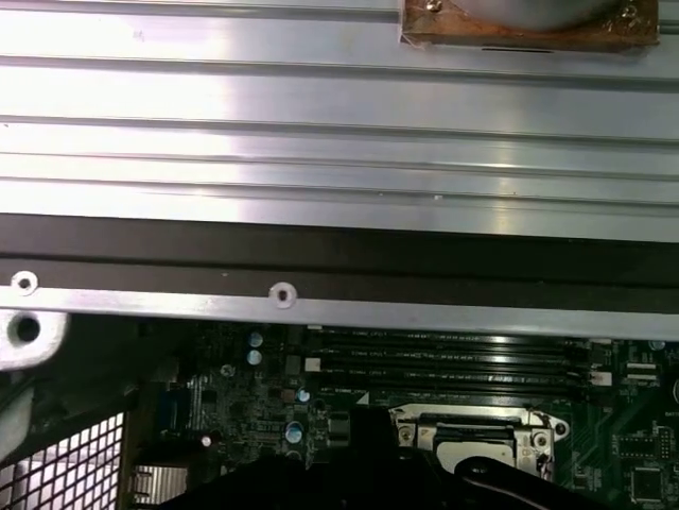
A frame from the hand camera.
- further back: the covered socket at (476, 438) or the case wall at (318, 255): the covered socket
- measured depth of the spot at (354, 250): 7.8 centimeters
- the spot at (431, 287) camera range: 7.9 centimeters
- the spot at (233, 387) z-depth: 22.1 centimeters
- Euclidean the case wall at (318, 255)–the covered socket at (476, 438): 17.7 centimeters
- closer: the spot at (483, 372) or the spot at (510, 114): the spot at (483, 372)
